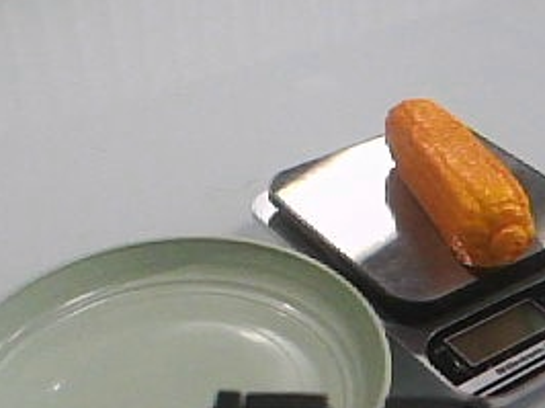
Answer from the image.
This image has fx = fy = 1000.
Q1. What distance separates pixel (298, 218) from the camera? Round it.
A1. 53 centimeters

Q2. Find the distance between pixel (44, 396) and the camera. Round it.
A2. 47 centimeters

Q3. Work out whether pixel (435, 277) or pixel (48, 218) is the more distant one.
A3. pixel (48, 218)

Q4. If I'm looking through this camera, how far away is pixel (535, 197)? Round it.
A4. 53 centimeters

